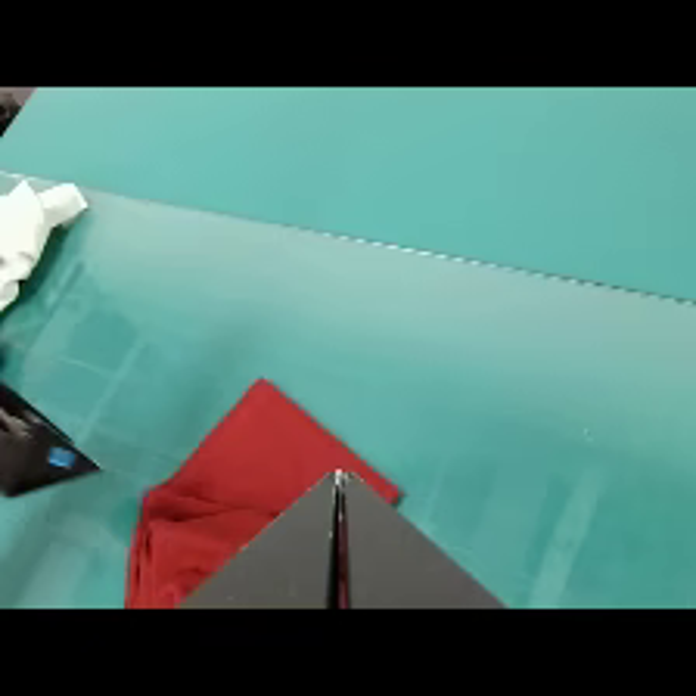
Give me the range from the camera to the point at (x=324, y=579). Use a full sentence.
The distance between the lens and the point at (x=324, y=579) is 0.113 m.
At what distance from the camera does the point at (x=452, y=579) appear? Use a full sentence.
The distance between the lens and the point at (x=452, y=579) is 0.115 m.
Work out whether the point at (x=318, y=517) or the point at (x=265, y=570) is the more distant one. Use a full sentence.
Between the point at (x=318, y=517) and the point at (x=265, y=570), the greater distance from the camera belongs to the point at (x=318, y=517).
